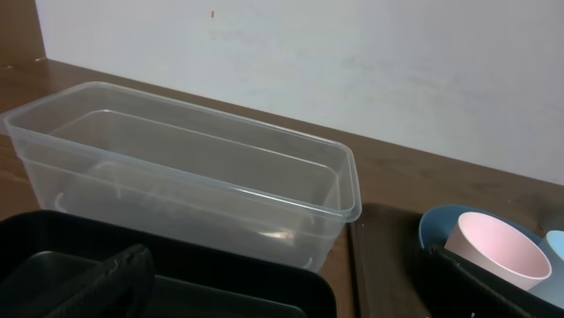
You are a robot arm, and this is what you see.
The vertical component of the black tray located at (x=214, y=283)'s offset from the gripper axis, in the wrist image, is 13.7 centimeters down.
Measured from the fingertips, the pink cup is 27.7 centimeters away.
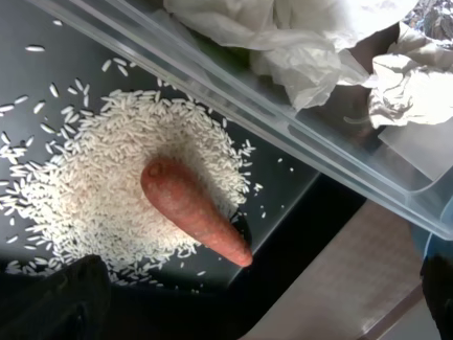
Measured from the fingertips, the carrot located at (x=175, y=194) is 9.8 centimeters away.
